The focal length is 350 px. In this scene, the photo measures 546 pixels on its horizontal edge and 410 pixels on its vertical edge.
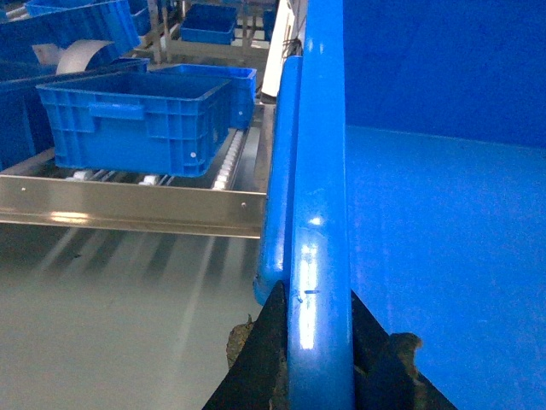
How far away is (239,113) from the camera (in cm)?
107.5

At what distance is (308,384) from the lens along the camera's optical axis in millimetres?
70

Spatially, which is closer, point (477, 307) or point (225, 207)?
point (477, 307)

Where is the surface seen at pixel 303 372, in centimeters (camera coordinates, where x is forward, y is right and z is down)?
(7.1, 0.4, 3.3)

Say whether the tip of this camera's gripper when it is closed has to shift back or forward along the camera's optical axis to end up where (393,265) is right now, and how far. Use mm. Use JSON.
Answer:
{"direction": "forward", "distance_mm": 155}

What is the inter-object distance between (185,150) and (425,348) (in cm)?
63.4

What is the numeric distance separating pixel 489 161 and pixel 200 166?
23.46 inches

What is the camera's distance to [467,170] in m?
0.296

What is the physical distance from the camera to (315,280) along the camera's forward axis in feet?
0.271

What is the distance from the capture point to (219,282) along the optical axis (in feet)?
2.909

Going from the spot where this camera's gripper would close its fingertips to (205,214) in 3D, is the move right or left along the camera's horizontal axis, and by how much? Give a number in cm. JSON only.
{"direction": "left", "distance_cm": 16.7}

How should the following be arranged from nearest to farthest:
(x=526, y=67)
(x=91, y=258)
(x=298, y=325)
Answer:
(x=298, y=325)
(x=526, y=67)
(x=91, y=258)

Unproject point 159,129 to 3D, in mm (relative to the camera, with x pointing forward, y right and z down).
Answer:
(706, -252, -169)

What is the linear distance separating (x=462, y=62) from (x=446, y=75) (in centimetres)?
1.4

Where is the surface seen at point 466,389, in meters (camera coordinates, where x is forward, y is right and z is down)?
(0.216, 0.116, 0.112)

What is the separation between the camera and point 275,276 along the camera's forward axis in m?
0.089

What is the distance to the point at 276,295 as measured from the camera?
84 millimetres

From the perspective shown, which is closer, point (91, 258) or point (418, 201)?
point (418, 201)

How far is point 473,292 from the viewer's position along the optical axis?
255mm

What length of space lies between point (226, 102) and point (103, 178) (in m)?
0.393

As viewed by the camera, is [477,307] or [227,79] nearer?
[477,307]

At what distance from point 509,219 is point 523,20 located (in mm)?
152

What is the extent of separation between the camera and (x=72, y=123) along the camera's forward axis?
2.296 ft

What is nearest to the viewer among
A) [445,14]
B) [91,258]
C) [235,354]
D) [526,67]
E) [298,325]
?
[298,325]

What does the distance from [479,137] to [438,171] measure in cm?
6.0

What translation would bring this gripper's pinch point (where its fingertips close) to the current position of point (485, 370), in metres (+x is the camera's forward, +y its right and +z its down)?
(0.126, 0.125, 0.082)

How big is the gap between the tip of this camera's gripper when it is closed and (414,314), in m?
0.167
